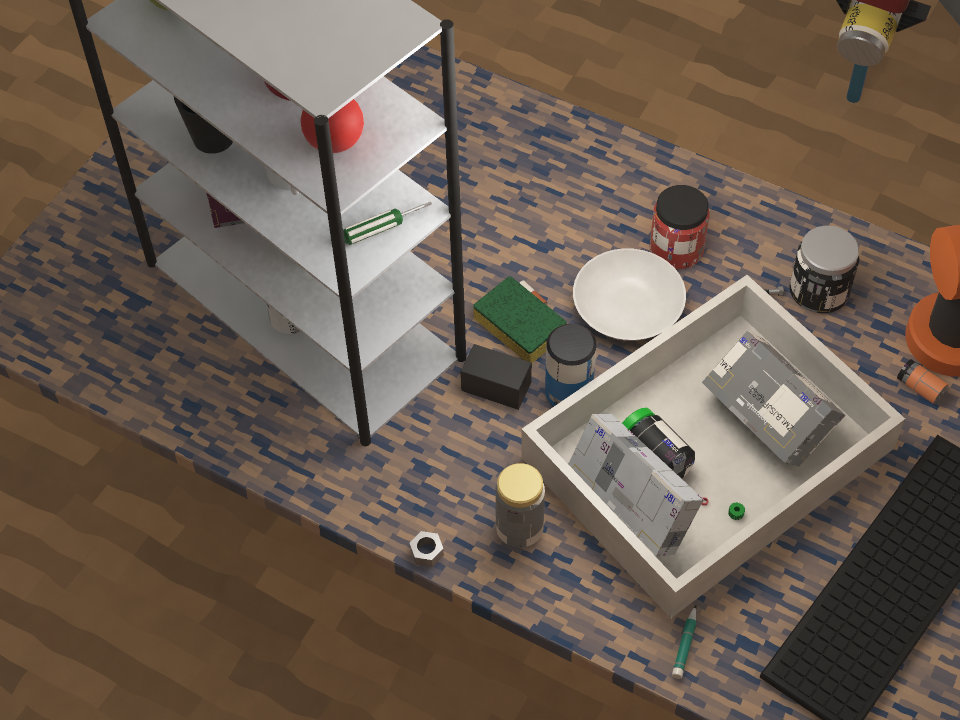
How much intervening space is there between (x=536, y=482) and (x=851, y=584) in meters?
0.42

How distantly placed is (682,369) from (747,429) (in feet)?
0.42

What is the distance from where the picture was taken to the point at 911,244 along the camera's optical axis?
244.6 centimetres

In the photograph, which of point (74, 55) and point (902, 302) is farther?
point (74, 55)

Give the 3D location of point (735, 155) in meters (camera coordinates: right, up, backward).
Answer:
(0.516, 0.413, -3.400)

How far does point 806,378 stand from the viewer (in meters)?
2.32

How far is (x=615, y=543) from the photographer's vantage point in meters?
2.14

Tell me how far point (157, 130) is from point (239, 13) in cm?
37.5

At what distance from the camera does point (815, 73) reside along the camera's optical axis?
3521 mm

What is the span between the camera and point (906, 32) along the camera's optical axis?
3.58 m

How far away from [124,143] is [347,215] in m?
0.65

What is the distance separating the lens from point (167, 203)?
2.30 metres

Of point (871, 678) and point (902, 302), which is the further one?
point (902, 302)

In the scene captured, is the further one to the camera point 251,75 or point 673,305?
point 673,305

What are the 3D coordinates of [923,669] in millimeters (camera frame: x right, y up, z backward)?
(548, -382, -2079)

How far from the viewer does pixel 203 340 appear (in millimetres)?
2370

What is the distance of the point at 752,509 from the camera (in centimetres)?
220.4
